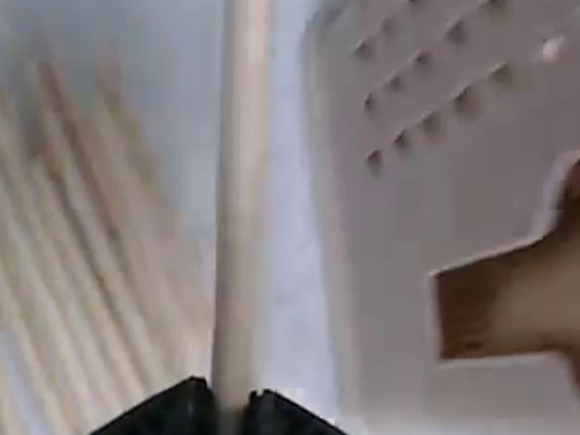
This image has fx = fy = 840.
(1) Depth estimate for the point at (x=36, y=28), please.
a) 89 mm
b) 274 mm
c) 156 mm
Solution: b
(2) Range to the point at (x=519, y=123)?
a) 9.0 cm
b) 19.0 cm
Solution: b
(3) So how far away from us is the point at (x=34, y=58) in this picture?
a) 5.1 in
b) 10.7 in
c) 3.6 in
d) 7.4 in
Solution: b
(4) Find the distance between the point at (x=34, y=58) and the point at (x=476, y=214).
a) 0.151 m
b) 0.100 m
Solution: a
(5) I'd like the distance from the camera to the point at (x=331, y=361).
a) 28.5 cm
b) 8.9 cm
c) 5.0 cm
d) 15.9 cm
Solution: a
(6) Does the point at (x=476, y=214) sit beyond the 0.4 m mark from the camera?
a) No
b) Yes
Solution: a
